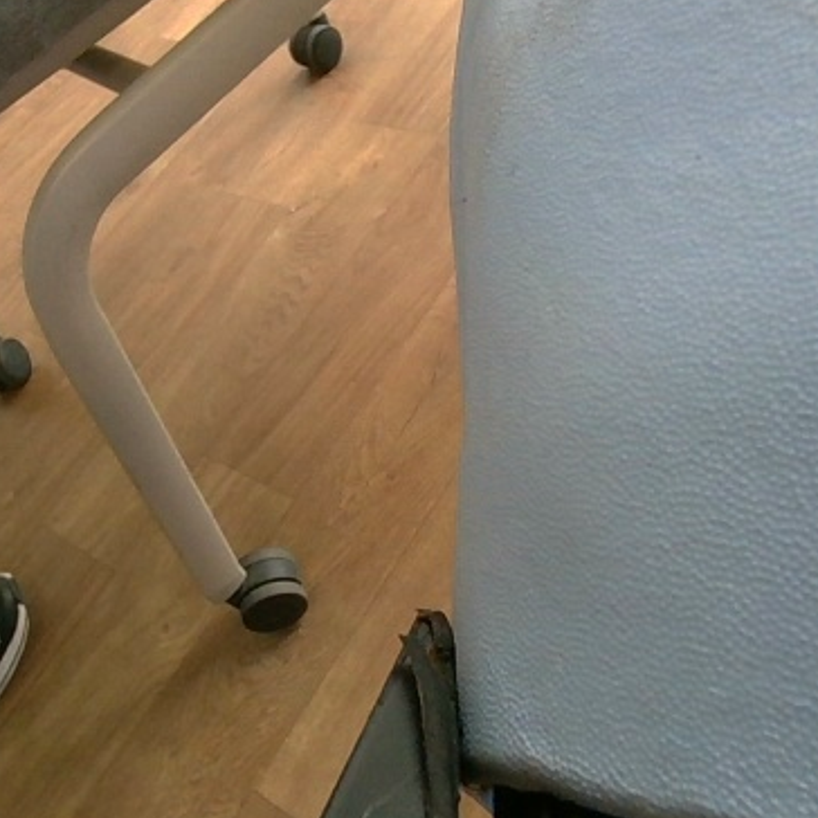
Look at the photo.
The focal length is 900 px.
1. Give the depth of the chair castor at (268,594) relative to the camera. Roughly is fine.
65 centimetres from the camera.
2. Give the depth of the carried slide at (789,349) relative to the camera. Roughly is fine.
6 centimetres from the camera.
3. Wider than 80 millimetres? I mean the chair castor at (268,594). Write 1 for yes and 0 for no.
0
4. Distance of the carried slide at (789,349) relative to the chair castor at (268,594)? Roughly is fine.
About 61 centimetres apart.
